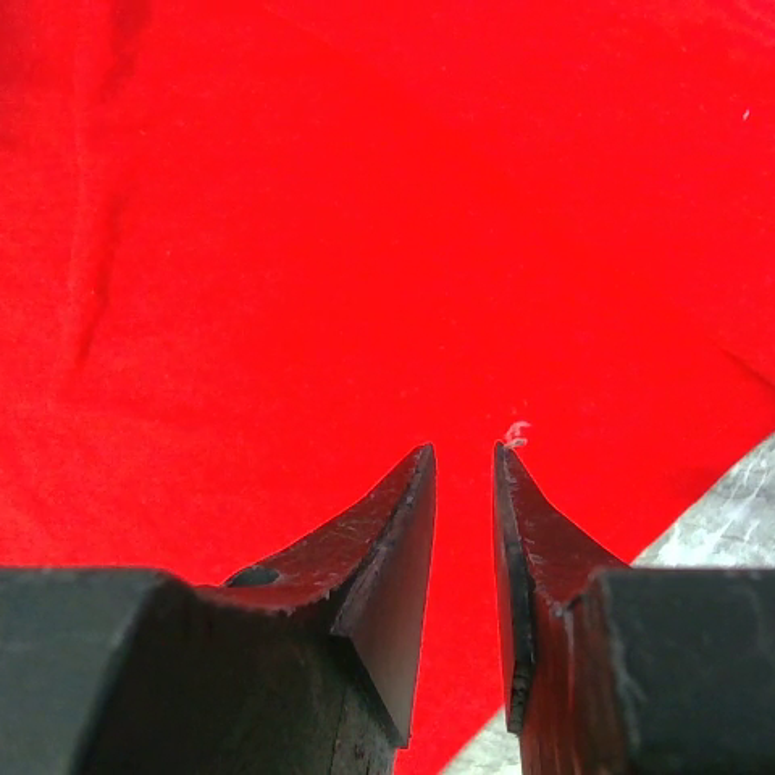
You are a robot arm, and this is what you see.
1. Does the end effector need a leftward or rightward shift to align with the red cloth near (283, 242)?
Left.
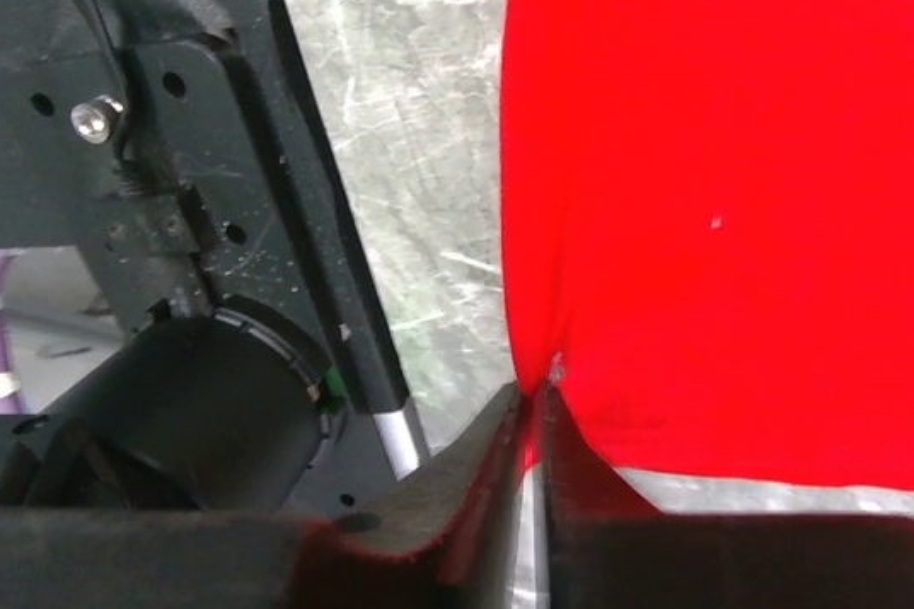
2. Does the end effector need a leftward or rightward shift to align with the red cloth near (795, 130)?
Right.
